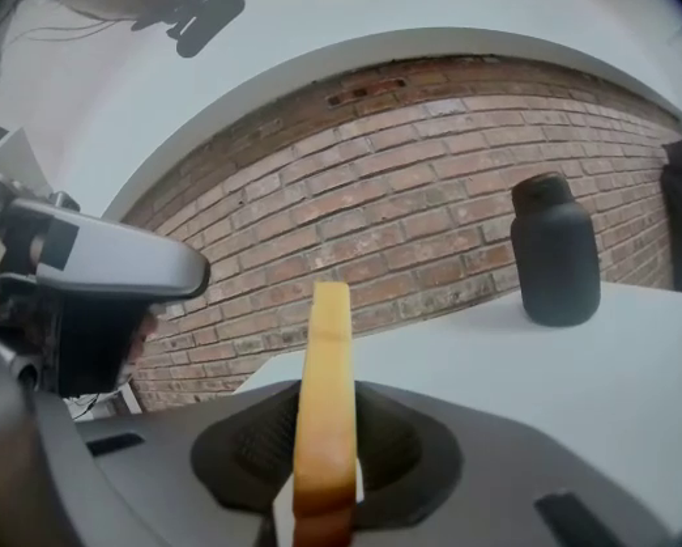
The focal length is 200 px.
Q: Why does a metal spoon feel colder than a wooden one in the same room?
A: Metal conducts heat away from your hand faster than wood does.
Q: Which one is deeper in the image, the spot at (474, 352) or the spot at (281, 249)?
A: The spot at (281, 249)
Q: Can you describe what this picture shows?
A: A gripper holds a long yellowish-orange piece upright in front of a white surface with a dark bottle on it, with a brick wall behind and other equipment at the left.
Q: Report the point-to-point distance between the spot at (478, 402) and the point at pixel (324, 397). Measure in inches.
A: 7.6 inches
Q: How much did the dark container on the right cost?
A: The photo can't tell me that.
Q: depth of the point at pixel (324, 397)
Measure in inches.
A: 3.1 inches
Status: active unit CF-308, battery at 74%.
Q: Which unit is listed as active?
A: CF-308
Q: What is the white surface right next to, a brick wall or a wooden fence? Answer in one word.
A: Wall
Q: Is the spot at (478, 402) at a shallower depth than the spot at (254, 220)? True or false?
A: True
